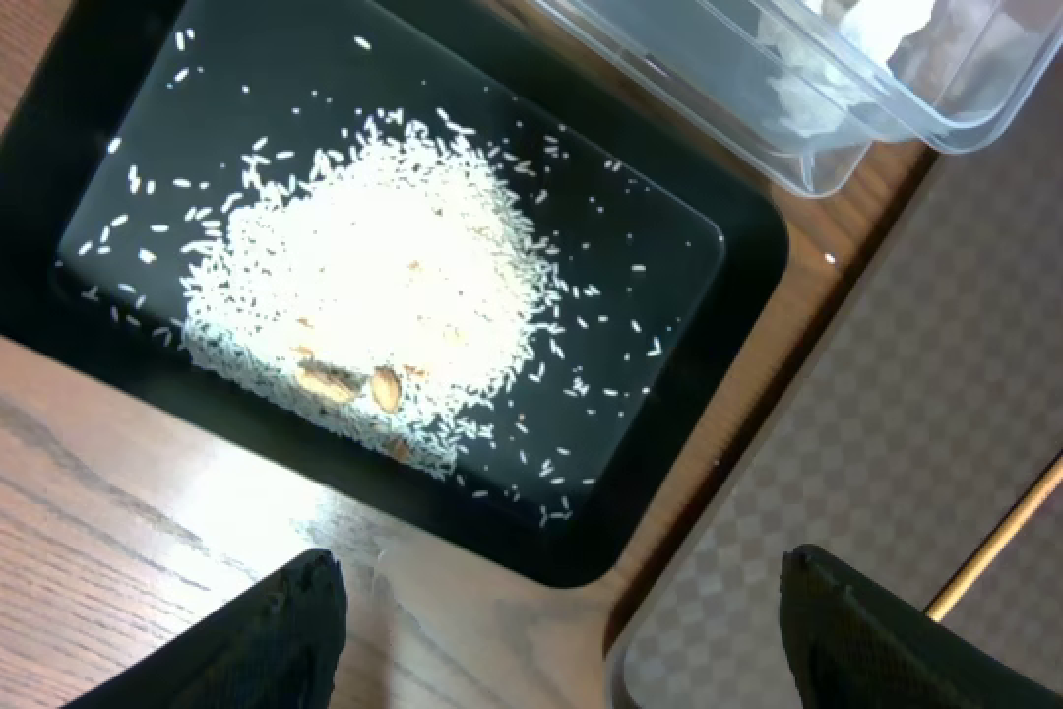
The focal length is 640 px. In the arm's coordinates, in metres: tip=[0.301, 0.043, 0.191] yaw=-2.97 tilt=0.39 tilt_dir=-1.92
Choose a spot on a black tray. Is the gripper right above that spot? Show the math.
Black tray: at (32, 197)
Going straight down, the gripper lands at: (465, 376)
Offset right in the image ≈ -0.158 m
Offset up in the image ≈ 0.071 m
Image right, in the arm's axes = (cos(yaw), sin(yaw)) = (cos(-2.97), sin(-2.97)) = (-0.985, -0.171)
Image up, in the arm's axes = (-sin(yaw), cos(yaw)) = (0.171, -0.985)
Move = offset right · image right + offset up · image up = -0.158 · (-0.985, -0.171) + 0.071 · (0.171, -0.985) = (0.168, -0.043) m
Goal = tip + move = (0.301, 0.043) + (0.168, -0.043) = (0.469, 0.000) m
Distance to move = √(0.168² + (-0.043)²) = 0.173 m
Lined up (within 0.02 m)? 0.173 ≥ 0.02, so no
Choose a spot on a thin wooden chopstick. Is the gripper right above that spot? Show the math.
Thin wooden chopstick: at (1056, 473)
Going straight down, the gripper lands at: (465, 376)
Offset right in the image ≈ 0.330 m
Offset up in the image ≈ -0.061 m
Image right, in the arm's axes = (cos(yaw), sin(yaw)) = (cos(-2.97), sin(-2.97)) = (-0.985, -0.171)
Image up, in the arm's axes = (-sin(yaw), cos(yaw)) = (0.171, -0.985)
Move = offset right · image right + offset up · image up = 0.330 · (-0.985, -0.171) + (-0.061) · (0.171, -0.985) = (-0.335, 0.004) m
Goal = tip + move = (0.301, 0.043) + (-0.335, 0.004) = (-0.034, 0.047) m
Distance to move = √((-0.335)² + 0.004²) = 0.335 m
Lined up (within 0.02 m)? 0.335 ≥ 0.02, so no
